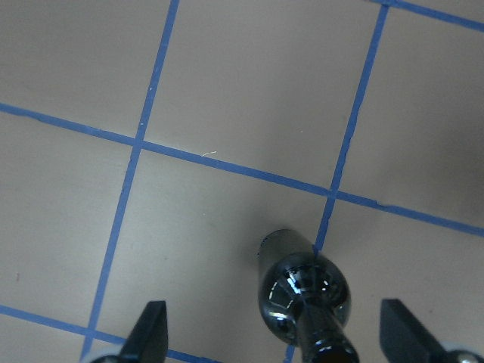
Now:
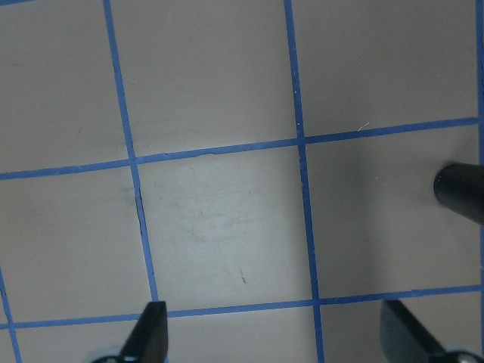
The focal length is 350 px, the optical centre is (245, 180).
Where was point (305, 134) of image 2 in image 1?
[145, 138]
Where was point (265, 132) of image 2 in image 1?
[102, 118]
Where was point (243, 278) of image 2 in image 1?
[16, 273]
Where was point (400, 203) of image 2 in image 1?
[219, 251]
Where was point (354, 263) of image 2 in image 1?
[147, 302]
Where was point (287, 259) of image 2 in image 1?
[74, 270]
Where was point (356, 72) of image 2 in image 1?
[220, 93]
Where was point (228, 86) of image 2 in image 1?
[82, 54]
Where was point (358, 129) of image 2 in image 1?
[202, 154]
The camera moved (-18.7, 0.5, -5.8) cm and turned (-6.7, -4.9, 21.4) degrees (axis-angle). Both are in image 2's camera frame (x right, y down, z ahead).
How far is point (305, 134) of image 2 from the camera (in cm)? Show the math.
In image 1: (145, 138)
Lens distortion: small
Corrected for the turn = (145, 138) rotated by (6.7, 4.9, -21.4) degrees = (159, 132)
Disparity in x = 159 - 305 = -146 px
Pixels from centre = 159 - 245 = -86 px
Depth = (focal length * move right - pixels from centre * move ahead) / disparity = (350 * (-18.7) - (-86) * (-5.8)) / (-146) = (-6545 - 498.8) / (-146) = -7043.8 / (-146) = 48.2 cm
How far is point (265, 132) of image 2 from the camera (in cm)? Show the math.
In image 1: (102, 118)
Lens distortion: small
Corrected for the turn = (102, 118) rotated by (6.7, 4.9, -21.4) degrees = (113, 129)
Disparity in x = 113 - 265 = -152 px
Pixels from centre = 113 - 245 = -132 px
Depth = (focal length * move right - pixels from centre * move ahead) / disparity = (350 * (-18.7) - (-132) * (-5.8)) / (-152) = (-6545 - 765.6) / (-152) = -7310.6 / (-152) = 48.1 cm
